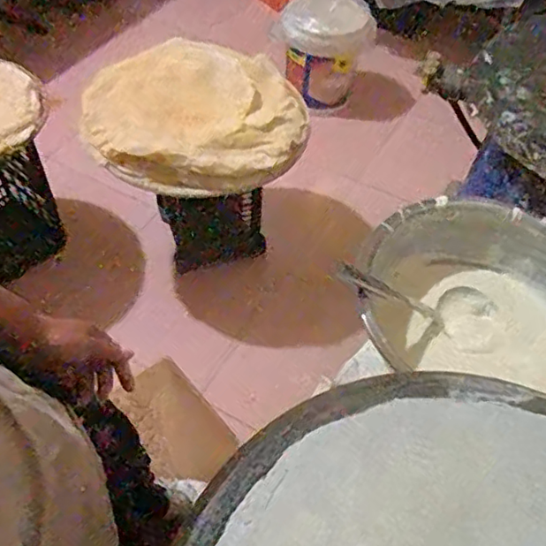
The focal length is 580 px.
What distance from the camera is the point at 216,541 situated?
19.40 inches

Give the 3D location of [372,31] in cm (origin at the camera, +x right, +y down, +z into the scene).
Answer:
(37.6, -91.5, 219.3)

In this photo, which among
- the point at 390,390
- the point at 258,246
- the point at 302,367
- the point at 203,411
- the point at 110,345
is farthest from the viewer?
the point at 258,246

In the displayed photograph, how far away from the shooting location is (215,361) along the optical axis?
5.268 ft

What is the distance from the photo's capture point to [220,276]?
1820mm

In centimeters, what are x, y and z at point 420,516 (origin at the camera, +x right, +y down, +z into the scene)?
(13.1, 21.7, 51.6)

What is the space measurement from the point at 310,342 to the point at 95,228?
72.5cm

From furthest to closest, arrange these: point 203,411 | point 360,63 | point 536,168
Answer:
1. point 360,63
2. point 203,411
3. point 536,168

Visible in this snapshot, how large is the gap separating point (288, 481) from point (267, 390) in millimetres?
1046

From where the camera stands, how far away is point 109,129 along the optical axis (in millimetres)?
1387

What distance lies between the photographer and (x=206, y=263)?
6.009ft

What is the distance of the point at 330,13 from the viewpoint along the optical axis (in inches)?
87.71

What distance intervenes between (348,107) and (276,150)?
1.063 metres

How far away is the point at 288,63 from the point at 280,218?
724 millimetres

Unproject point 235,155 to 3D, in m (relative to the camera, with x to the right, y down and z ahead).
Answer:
(-0.088, -0.277, 1.361)

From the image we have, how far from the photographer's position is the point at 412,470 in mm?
544

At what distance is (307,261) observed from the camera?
1.874 metres

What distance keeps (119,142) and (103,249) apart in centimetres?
43.8

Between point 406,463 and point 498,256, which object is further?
point 498,256

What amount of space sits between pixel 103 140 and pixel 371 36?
1.281m

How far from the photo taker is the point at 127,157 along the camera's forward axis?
1.359m

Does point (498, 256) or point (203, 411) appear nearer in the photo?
point (498, 256)
